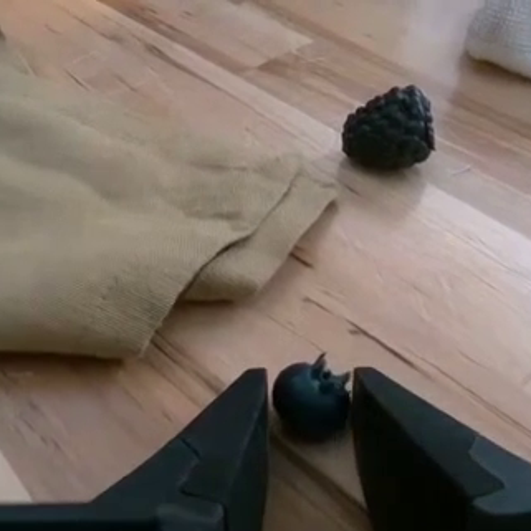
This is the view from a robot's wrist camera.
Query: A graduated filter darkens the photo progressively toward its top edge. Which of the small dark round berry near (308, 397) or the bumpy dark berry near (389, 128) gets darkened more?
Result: the bumpy dark berry
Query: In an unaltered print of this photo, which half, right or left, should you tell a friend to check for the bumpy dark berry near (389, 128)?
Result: right
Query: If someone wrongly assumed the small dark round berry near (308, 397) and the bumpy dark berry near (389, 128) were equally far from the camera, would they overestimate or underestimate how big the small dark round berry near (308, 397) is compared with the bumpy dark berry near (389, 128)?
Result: overestimate
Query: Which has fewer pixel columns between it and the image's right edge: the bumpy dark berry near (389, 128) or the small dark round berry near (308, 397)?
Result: the bumpy dark berry
